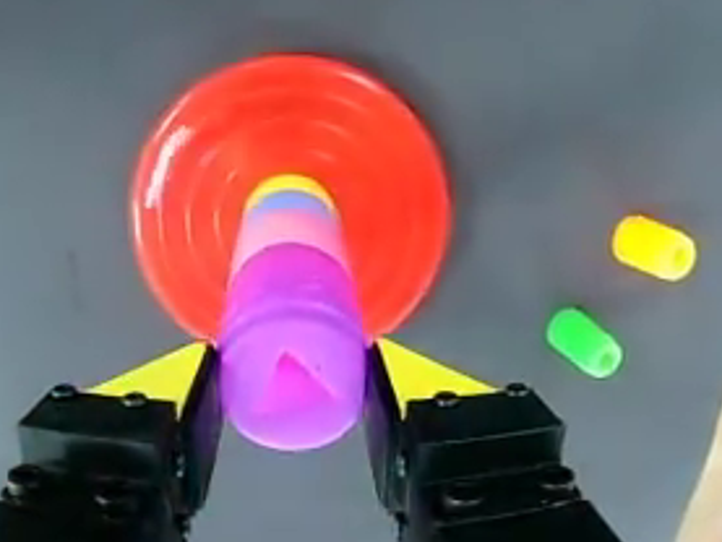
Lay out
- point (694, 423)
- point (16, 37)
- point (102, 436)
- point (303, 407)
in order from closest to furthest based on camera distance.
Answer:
point (102, 436) → point (303, 407) → point (16, 37) → point (694, 423)

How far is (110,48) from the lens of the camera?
0.855 ft

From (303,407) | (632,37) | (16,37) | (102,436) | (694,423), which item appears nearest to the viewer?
(102,436)

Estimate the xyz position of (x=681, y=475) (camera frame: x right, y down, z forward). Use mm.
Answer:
(279, 194, 403)

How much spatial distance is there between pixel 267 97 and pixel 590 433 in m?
0.321

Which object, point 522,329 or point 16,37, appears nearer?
point 16,37

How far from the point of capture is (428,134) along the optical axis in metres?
0.295

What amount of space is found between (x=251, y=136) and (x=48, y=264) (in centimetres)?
15.5

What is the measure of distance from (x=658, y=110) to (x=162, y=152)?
297mm

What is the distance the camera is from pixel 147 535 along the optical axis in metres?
0.072

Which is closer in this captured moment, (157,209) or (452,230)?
(157,209)

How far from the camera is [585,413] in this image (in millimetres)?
365

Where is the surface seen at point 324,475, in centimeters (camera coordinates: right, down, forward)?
(-2.2, 14.1, 35.8)

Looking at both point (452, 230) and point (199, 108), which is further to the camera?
point (452, 230)

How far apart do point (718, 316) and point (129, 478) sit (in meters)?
0.413

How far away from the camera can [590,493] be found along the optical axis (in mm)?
393

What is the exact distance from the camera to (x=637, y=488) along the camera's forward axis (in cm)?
39.9

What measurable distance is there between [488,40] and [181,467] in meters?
0.271

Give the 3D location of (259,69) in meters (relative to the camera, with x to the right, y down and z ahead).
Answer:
(-0.049, -0.098, 0.252)

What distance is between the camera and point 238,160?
26.4 cm

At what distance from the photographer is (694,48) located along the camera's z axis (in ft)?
0.969

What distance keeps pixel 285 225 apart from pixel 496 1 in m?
0.187

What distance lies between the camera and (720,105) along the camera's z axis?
0.309m
